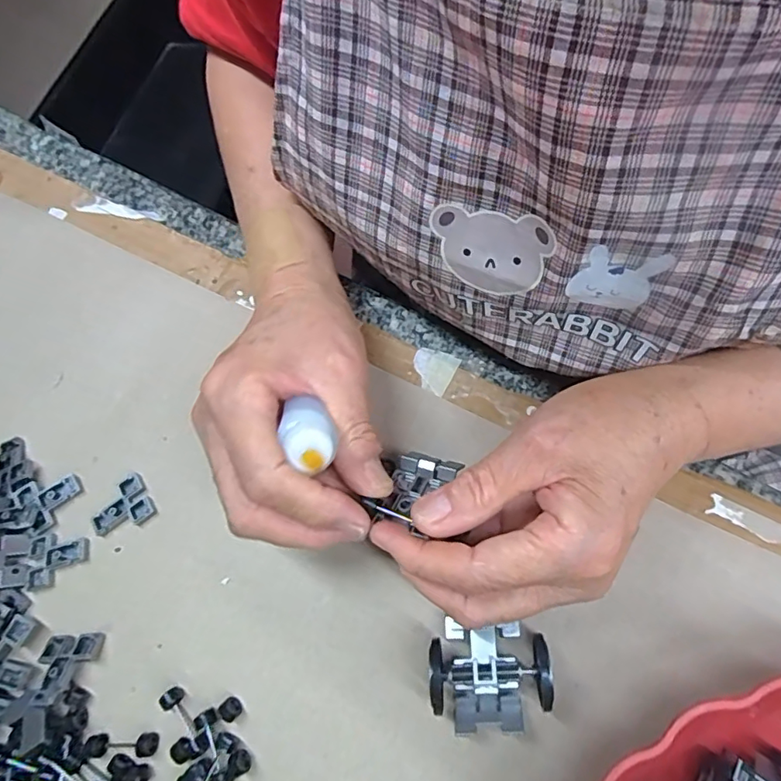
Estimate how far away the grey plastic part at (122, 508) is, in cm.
27.9
